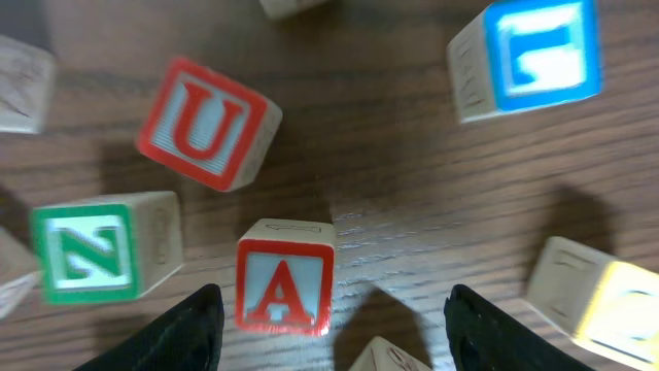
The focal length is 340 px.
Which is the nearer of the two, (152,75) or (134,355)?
(134,355)

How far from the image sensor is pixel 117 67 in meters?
0.125

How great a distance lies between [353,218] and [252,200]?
0.040m

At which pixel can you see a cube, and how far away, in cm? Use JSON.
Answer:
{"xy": [283, 287], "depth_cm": 10.0}

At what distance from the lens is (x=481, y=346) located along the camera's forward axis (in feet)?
0.227

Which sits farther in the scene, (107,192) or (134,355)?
(107,192)

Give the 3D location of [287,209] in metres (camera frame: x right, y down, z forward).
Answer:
(-0.017, 0.009, 0.130)

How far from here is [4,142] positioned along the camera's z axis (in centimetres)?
12.8

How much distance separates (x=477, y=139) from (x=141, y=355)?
0.122m

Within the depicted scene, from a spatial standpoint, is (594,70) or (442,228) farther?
(442,228)

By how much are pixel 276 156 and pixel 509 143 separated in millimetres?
89

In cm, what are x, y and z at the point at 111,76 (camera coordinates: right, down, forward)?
(-8.3, -4.1, 12.5)

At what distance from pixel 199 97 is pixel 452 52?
0.089 m

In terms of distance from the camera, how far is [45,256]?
0.099m

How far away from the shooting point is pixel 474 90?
0.109 metres

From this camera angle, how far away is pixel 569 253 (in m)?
0.118

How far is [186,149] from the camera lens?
3.78 inches

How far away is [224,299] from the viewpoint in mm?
133
